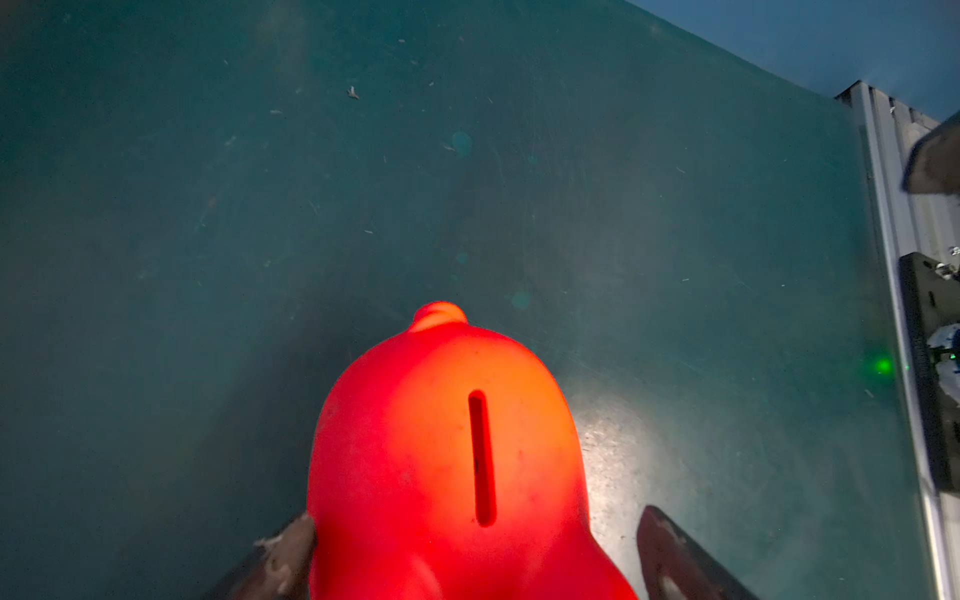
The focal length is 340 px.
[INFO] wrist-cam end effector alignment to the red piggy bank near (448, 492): 7mm to the left; 11mm up
